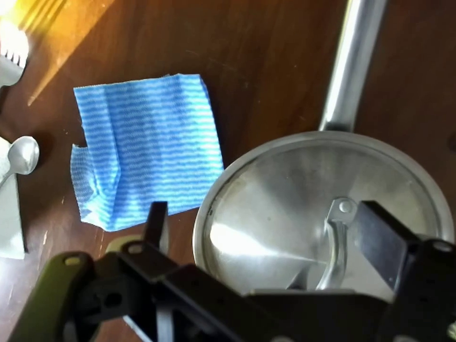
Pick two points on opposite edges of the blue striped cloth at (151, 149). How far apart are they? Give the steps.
Physical size ≈ 15.8 cm
Endpoints: (70, 163), (219, 139)
Size in pixels = √((219 − 70)² + (163 − 139)²) = 151 px
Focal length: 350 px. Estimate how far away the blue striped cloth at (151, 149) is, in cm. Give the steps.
Distance from the camera = focal length × physical size / size in pixels = 350 × 15.8 / 151 = 36.6 cm
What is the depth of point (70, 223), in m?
0.400
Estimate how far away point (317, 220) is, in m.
0.255
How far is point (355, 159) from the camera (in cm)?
24.4
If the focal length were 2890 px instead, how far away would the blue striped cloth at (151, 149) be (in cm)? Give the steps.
Distance from the camera = focal length × physical size / size in pixels = 2890 × 15.8 / 151 = 302.4 cm
